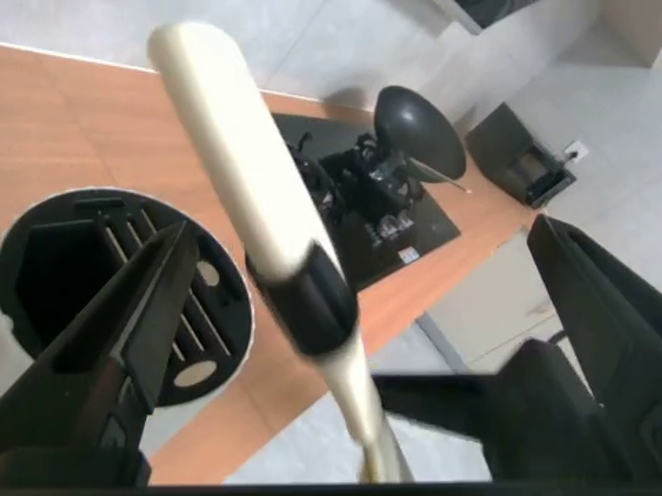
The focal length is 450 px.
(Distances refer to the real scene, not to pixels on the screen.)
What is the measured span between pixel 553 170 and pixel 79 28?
4.658ft

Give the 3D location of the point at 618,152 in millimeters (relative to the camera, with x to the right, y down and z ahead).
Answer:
(1012, -338, 1570)

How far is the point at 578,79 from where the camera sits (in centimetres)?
160.6

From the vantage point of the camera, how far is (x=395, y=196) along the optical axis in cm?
82.6

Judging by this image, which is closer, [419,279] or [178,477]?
[178,477]

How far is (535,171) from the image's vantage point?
1518 millimetres

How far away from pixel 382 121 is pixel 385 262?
0.28 metres

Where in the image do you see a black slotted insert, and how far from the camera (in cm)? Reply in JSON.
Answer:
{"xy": [99, 245], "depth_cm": 21.8}

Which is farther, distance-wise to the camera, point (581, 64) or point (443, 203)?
point (581, 64)

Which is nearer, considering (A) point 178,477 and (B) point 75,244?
(B) point 75,244

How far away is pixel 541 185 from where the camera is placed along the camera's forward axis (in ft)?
5.04

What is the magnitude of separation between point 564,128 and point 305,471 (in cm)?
149.1

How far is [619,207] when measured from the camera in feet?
5.20

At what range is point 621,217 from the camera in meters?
1.58

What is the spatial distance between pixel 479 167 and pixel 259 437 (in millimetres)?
1338

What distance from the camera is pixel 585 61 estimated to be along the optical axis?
1589mm

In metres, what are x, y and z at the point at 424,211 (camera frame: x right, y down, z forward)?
(0.210, -0.084, 1.021)

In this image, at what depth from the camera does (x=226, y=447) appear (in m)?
0.40
